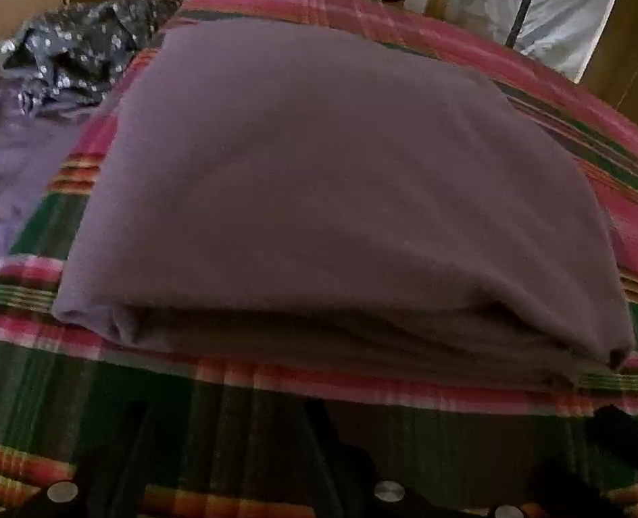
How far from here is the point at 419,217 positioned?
0.440 feet

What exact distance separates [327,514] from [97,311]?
9.0 centimetres

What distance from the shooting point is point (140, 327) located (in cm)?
12.3

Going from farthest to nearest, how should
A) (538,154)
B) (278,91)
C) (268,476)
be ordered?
(538,154) → (278,91) → (268,476)

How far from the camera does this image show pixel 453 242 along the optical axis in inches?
5.26

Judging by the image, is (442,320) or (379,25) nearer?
(442,320)

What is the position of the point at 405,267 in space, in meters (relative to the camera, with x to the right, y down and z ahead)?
(0.026, 0.002, 0.122)

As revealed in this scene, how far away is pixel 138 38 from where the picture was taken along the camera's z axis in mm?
355

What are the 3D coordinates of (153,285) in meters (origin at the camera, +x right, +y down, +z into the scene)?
(-0.046, 0.007, 0.110)

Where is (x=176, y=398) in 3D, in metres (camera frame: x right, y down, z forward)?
(-0.044, 0.044, 0.120)

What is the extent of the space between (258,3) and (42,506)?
46.6 cm

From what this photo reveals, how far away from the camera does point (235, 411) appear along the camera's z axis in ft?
0.401

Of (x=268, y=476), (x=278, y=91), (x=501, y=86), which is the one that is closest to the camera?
(x=268, y=476)

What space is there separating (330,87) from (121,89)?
15.1cm

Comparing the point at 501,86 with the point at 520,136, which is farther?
the point at 501,86

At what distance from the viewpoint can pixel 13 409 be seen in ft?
0.328

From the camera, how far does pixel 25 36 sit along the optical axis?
10.81 inches

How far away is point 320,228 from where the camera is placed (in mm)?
123

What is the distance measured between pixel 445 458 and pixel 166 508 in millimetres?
95

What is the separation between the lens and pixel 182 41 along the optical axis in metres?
0.177

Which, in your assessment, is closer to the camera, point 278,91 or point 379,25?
point 278,91

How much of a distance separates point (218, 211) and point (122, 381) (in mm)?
63
